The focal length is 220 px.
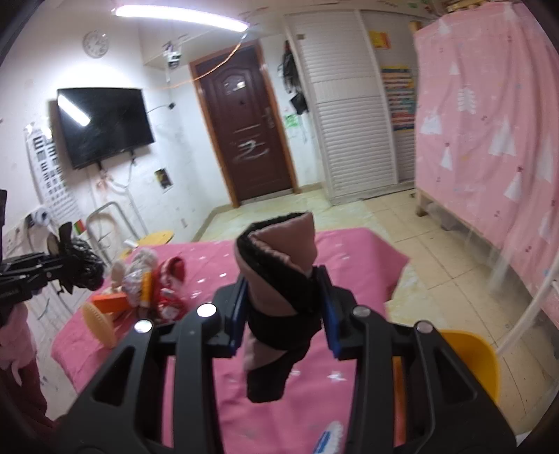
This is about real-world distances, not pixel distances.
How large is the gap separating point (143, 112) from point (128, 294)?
1.882 meters

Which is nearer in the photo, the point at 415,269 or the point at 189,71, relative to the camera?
the point at 415,269

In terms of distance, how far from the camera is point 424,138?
1.232m

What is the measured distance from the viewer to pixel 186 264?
376mm

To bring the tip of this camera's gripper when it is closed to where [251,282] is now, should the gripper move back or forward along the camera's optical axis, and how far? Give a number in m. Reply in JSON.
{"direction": "back", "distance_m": 0.036}

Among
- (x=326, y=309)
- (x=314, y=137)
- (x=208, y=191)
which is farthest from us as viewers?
(x=208, y=191)

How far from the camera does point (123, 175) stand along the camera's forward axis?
1.251 meters

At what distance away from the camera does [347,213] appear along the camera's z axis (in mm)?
1955

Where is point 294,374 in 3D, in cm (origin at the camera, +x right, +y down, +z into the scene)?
(1.0, 13.9, 15.7)

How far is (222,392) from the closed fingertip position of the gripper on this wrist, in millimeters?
137

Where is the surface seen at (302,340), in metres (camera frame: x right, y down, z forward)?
(0.009, 0.060, 0.095)

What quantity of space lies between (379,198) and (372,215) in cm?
35.5

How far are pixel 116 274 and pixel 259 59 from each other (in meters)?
2.629

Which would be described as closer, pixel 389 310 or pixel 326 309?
pixel 326 309

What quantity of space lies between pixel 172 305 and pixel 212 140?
2.593m

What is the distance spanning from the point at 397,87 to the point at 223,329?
7.810ft

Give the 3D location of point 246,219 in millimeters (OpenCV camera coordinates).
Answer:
(-425, -8, 2429)

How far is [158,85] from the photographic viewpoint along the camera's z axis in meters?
1.757

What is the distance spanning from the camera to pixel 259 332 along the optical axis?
95 millimetres

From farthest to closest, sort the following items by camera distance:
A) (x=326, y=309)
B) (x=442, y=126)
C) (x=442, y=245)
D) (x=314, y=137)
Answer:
(x=314, y=137) > (x=442, y=245) > (x=442, y=126) > (x=326, y=309)

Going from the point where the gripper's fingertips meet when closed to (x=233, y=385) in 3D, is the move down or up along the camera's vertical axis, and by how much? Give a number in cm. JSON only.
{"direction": "down", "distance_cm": 11.7}

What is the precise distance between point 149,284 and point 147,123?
185.9cm

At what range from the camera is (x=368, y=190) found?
2.082 meters

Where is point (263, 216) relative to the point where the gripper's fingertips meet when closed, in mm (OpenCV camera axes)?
(-218, -80, 2259)

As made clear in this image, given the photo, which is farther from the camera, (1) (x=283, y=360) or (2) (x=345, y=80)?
(2) (x=345, y=80)

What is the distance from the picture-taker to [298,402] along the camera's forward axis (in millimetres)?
131

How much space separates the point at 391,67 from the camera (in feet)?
5.057
